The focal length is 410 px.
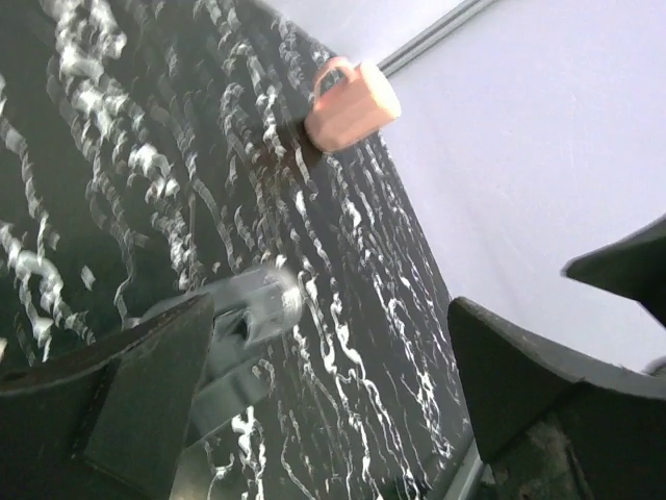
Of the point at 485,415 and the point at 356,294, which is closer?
the point at 485,415

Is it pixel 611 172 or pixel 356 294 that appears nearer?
pixel 356 294

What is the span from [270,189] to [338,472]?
0.281 meters

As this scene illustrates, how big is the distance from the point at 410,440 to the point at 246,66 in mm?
486

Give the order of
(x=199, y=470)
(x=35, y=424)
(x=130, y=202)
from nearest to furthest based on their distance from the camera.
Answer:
(x=35, y=424) → (x=199, y=470) → (x=130, y=202)

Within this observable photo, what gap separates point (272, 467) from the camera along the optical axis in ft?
0.966

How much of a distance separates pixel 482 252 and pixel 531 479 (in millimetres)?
748

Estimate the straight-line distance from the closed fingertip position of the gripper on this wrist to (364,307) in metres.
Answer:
0.353

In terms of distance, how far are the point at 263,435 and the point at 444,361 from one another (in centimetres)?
40.0

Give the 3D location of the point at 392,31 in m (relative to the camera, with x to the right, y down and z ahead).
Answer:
(0.115, -0.436, 0.791)

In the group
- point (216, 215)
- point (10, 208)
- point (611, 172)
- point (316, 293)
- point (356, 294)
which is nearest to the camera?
point (10, 208)

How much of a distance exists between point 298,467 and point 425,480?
209mm

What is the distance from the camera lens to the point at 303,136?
0.545 meters

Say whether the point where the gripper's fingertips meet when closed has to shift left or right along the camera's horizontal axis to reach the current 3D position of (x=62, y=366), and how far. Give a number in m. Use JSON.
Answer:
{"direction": "left", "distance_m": 0.054}

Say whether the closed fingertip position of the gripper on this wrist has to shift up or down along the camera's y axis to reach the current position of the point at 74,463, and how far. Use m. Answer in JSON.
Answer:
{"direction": "down", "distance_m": 0.018}

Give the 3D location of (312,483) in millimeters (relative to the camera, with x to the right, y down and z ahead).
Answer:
(-17, 182, 319)

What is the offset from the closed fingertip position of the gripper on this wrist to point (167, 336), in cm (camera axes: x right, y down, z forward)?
(-4.4, 0.3, -3.9)

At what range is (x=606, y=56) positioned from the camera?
67.8 cm

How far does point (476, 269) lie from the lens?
31.53 inches

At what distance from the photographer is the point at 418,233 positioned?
0.769m

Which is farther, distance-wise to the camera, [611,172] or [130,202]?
[611,172]

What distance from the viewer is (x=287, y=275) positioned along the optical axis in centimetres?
40.0

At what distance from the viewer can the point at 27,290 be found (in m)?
0.214

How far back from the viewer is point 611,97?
676mm

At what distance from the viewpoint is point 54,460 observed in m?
0.067

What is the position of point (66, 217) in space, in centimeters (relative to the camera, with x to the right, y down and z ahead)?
(-16.4, -2.2, 24.6)

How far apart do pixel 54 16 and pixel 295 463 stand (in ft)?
1.252
